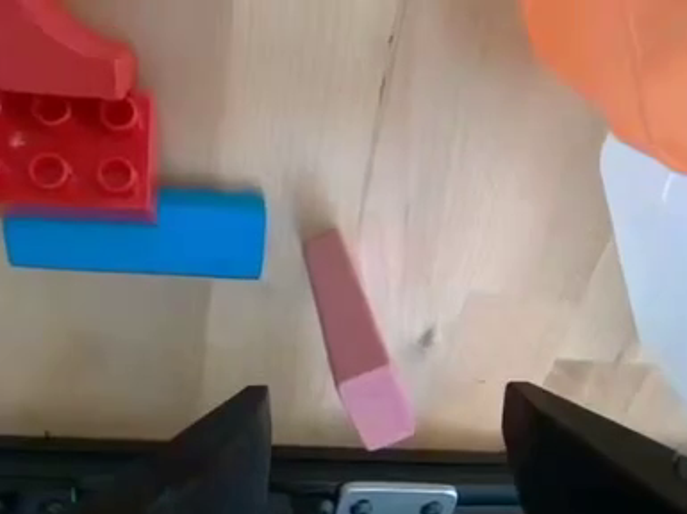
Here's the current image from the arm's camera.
After turning the printed photo 180 degrees, which side of the blue bar seen at <138, 232> is the red studded brick seen at <20, 145> on, right or left? -> Right
If the picture were rotated 90 degrees to the right, would the red studded brick seen at <20, 145> sit above or below the pink bar seen at <355, 339>? -> Above
A horizontal scan of the image sees the blue bar seen at <138, 232> before the pink bar seen at <355, 339>. At which edge, right or left, does the scan finish? -> Right
